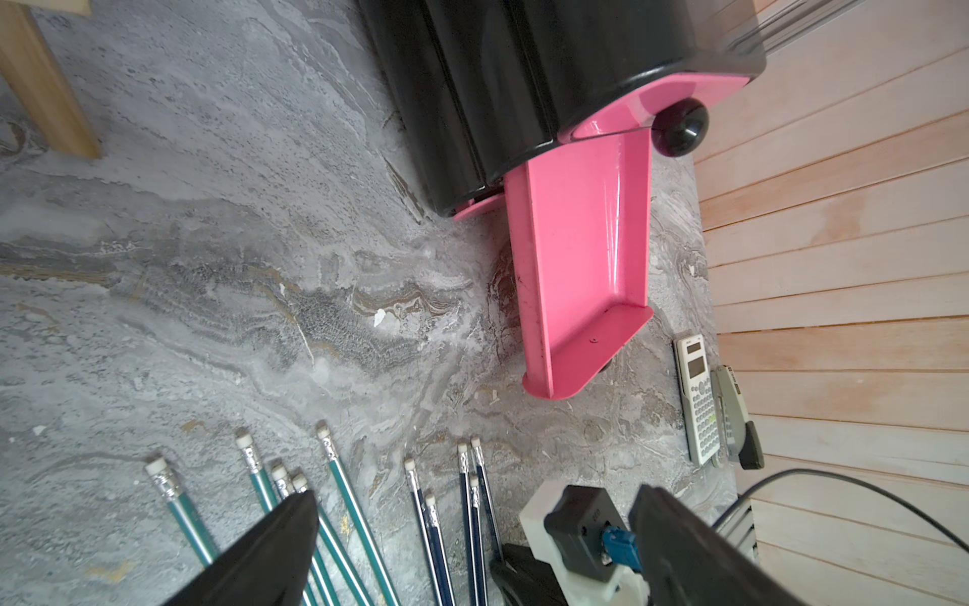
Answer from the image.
Query: The round black knob at (681, 122) — left of the gripper or not? Reply YES or NO.
Result: NO.
Query: fingertips to the round black knob at (681, 122), forward component along the tool axis only, in millimeters?
Result: About 160 mm, forward only.
Query: In the eye-in-hand camera, how far vertically is the round black knob at (681, 122) from the gripper's approach line, in millimeters?
Result: 89 mm up.
